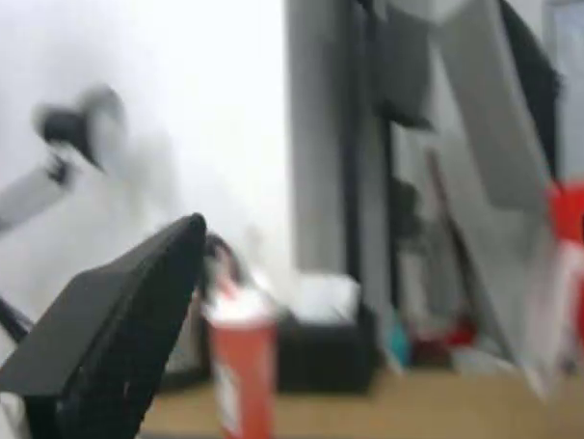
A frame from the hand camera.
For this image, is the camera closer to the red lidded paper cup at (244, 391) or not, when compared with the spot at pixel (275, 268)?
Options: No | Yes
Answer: Yes
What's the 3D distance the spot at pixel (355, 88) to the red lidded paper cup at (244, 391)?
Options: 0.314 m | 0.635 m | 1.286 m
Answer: 0.635 m
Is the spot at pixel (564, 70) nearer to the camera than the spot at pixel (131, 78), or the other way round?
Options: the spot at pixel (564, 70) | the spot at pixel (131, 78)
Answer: the spot at pixel (131, 78)
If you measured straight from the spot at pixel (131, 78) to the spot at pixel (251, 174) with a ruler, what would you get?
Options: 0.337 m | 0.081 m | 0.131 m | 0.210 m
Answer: 0.337 m
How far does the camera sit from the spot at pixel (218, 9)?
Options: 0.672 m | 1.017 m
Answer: 1.017 m
